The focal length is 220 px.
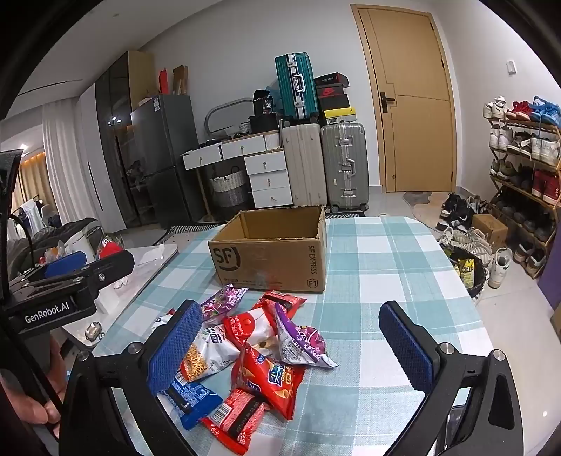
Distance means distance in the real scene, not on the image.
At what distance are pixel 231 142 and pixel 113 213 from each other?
2278 millimetres

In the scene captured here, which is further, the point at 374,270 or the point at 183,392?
the point at 374,270

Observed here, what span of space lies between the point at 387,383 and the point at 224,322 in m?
0.24

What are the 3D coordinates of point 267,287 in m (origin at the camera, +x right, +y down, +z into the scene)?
(-0.041, 0.082, 0.385)

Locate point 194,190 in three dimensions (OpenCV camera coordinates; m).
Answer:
(-1.055, -0.571, 2.142)

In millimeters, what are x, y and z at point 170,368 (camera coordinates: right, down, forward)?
(-47, 50, 65)

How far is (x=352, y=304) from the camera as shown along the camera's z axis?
1.086 feet

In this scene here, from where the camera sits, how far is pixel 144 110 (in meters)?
1.60

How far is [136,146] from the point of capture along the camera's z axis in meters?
1.84

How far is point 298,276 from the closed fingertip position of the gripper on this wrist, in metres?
0.23

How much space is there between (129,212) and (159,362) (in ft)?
10.63

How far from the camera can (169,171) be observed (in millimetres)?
1917

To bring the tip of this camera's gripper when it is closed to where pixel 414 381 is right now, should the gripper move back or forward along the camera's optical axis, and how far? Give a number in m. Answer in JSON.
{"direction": "back", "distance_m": 0.070}

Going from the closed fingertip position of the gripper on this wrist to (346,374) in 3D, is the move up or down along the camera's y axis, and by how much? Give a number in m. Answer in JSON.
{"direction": "down", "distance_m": 0.128}

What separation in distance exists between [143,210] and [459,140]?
13.904ft

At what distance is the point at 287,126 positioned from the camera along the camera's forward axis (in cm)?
163.2

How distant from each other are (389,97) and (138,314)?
269.5 cm

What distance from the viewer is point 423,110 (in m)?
1.80

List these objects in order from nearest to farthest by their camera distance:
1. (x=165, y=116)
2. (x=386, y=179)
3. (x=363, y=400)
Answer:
(x=363, y=400) < (x=165, y=116) < (x=386, y=179)

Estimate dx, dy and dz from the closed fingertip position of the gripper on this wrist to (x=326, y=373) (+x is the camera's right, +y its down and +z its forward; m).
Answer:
(0.044, 0.129, 0.104)

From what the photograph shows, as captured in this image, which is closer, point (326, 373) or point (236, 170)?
point (326, 373)

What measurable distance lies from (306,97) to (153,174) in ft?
5.87

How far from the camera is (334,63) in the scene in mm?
1648

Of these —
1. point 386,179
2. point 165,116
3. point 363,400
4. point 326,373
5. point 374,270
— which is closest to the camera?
point 363,400

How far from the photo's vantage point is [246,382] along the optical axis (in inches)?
7.61

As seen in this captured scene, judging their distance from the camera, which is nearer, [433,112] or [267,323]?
[267,323]

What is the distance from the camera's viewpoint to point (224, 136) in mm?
2120
